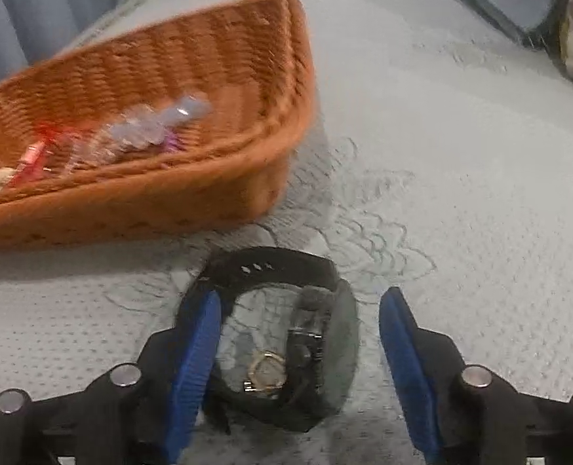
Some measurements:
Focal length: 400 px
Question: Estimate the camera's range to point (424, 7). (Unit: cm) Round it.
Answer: Roughly 41 cm.

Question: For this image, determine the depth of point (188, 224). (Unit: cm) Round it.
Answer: Roughly 18 cm.

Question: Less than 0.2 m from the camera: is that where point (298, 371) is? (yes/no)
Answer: Yes.

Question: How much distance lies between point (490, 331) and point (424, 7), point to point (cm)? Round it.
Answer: Roughly 42 cm.

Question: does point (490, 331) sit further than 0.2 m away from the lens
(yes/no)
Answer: No.

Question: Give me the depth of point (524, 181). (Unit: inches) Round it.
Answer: Roughly 8 in.

